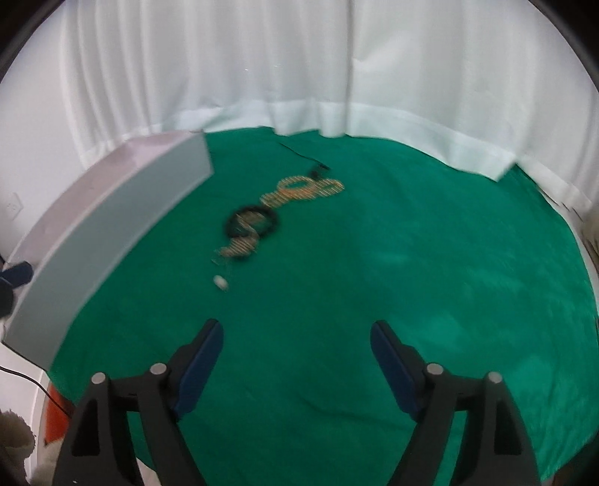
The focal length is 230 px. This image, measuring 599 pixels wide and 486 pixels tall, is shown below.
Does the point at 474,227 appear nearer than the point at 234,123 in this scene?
Yes

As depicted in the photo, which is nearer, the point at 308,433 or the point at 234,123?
the point at 308,433

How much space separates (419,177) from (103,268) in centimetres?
55.8

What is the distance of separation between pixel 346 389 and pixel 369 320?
72 millimetres

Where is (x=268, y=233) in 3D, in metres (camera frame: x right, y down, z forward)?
(-0.036, -0.035, 0.297)

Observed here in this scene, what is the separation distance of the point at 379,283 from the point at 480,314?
0.14 meters

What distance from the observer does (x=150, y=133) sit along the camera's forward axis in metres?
0.61

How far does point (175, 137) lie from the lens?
365 mm

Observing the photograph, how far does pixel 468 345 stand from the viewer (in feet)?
0.60

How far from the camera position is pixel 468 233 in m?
0.28

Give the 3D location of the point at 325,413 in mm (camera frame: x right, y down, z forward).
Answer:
(24, 128, 160)

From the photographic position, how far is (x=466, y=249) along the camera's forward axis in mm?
262

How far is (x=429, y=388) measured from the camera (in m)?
0.06

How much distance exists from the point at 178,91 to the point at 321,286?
2.372 ft

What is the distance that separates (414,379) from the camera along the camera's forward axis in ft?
0.22

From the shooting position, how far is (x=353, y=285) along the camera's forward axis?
241 millimetres

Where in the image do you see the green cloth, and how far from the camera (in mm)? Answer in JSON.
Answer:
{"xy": [411, 261], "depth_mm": 255}

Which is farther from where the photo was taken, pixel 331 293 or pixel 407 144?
pixel 407 144
